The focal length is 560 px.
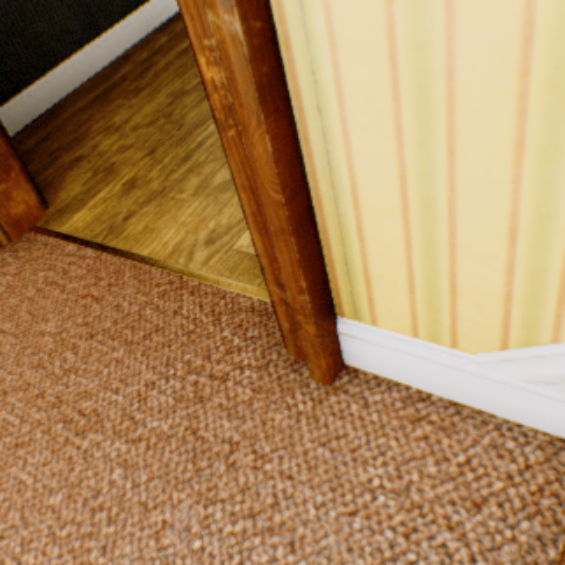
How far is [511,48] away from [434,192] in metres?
0.25

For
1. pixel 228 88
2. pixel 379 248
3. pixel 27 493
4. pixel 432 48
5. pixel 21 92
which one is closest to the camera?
pixel 432 48

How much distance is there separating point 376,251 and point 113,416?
80cm

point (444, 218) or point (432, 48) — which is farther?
point (444, 218)

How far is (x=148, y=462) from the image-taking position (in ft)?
4.26

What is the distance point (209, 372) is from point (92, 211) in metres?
1.05

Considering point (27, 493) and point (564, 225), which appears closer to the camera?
point (564, 225)

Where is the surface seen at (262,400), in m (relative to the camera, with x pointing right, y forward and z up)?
(-0.06, 1.37, -0.28)

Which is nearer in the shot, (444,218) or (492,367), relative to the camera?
(444,218)

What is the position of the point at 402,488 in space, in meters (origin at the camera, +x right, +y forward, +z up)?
(0.22, 1.17, -0.40)

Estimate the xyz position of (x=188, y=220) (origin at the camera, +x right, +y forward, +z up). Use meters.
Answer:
(-0.35, 1.97, 0.22)

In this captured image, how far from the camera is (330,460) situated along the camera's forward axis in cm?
123

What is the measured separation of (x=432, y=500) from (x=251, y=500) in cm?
35

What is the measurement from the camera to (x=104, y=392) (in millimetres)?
1476

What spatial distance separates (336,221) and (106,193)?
4.72 feet

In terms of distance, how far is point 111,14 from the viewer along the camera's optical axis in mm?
3332

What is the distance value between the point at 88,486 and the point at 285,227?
2.56ft

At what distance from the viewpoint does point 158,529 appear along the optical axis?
1179 millimetres

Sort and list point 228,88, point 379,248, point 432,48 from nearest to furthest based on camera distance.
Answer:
point 432,48, point 228,88, point 379,248

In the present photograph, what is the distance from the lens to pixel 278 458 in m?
1.25

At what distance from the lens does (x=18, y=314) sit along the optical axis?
70.3 inches

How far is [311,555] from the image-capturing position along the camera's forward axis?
110 cm

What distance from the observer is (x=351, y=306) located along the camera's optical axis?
125 centimetres
